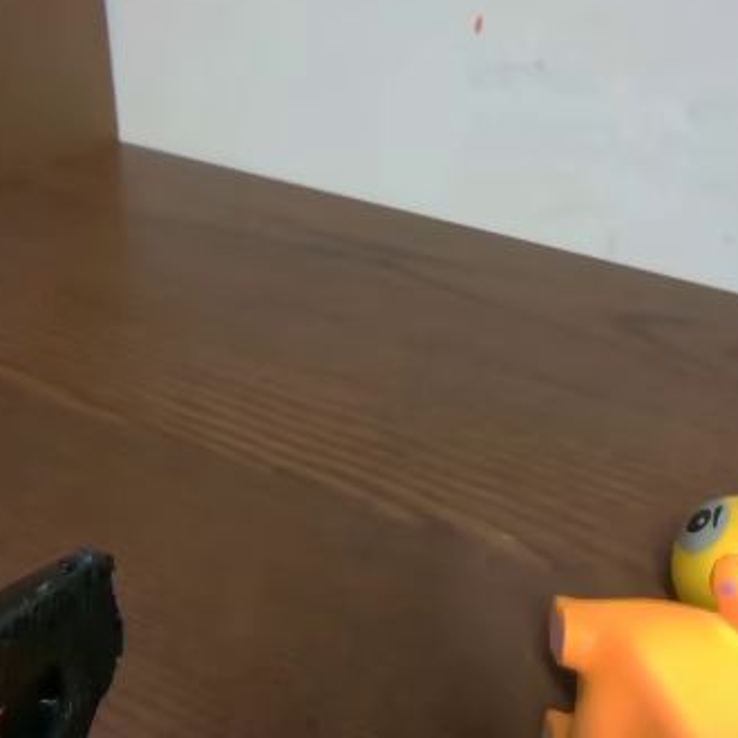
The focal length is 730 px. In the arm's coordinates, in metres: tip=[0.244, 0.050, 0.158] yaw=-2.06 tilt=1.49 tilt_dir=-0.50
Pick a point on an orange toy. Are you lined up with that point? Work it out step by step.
Orange toy: at (696, 660)
Spot straight below the gripper: below the image
Error right in the image ≈ 0.088 m
Error up in the image ≈ 0.072 m
Image right, in the arm's axes = (cos(yaw), sin(yaw)) = (cos(-2.06), sin(-2.06)) = (-0.470, -0.883)
Image up, in the arm's axes = (-sin(yaw), cos(yaw)) = (0.883, -0.470)
Move = error right × image right + error up × image up = 0.088 × (-0.470, -0.883) + 0.072 × (0.883, -0.470) = (0.022, -0.112) m
New position = tip + move = (0.244, 0.050) + (0.022, -0.112) = (0.266, -0.062) m
Distance to move = √(0.022² + (-0.112)²) = 0.114 m
Lined up (within 0.02 m)? 0.114 ≥ 0.02, so no
